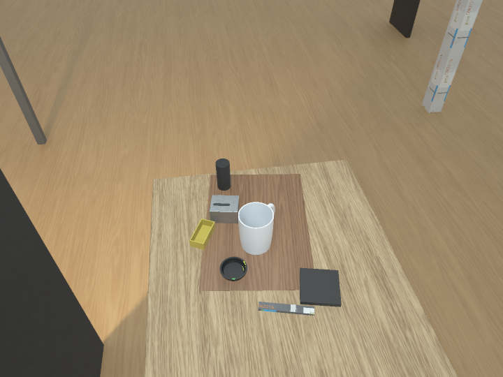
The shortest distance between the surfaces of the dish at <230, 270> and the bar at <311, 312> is 2 inches.
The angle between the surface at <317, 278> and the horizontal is 0°.
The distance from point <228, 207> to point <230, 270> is 6 inches.
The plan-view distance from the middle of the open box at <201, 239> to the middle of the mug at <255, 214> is 5 inches.
